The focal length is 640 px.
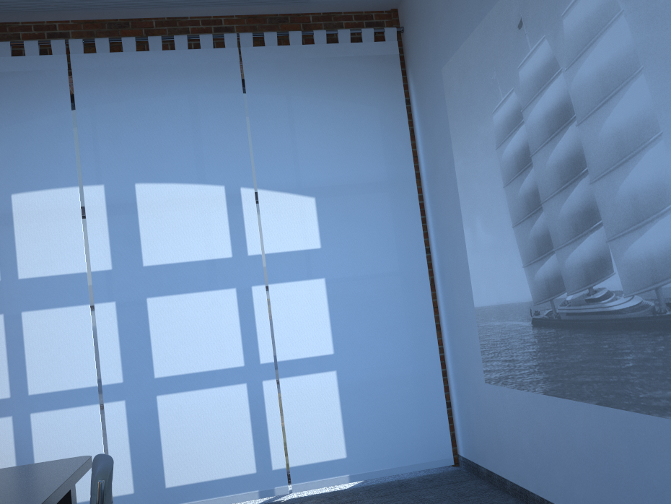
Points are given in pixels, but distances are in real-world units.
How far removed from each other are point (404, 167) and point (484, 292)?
149cm

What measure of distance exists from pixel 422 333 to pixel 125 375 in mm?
2385

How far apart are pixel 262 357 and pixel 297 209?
1239 millimetres

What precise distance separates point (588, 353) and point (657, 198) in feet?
3.16

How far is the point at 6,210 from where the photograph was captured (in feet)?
16.0

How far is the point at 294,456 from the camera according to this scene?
5017 mm

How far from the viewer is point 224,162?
5.21 metres

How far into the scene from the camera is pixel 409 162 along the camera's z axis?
5489 millimetres

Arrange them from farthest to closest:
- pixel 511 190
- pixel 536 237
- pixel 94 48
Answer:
1. pixel 94 48
2. pixel 511 190
3. pixel 536 237

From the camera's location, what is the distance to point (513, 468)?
428 cm

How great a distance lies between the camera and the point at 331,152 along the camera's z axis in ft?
17.6

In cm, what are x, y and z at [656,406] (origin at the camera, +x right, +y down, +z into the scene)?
(141, 68, 278)

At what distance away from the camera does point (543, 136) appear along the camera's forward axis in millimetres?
3499

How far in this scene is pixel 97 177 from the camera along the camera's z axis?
5024 millimetres

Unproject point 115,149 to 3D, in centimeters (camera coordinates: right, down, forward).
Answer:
(-173, -80, 508)

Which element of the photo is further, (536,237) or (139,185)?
(139,185)

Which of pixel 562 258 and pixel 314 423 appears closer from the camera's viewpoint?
pixel 562 258

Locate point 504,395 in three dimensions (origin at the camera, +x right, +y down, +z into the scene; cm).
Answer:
(115, 97, 431)

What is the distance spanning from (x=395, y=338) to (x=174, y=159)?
7.55 ft

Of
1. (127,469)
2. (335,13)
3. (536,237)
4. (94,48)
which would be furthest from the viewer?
(335,13)

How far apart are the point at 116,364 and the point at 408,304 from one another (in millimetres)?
2368

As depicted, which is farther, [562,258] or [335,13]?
[335,13]

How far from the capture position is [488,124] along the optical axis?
415cm
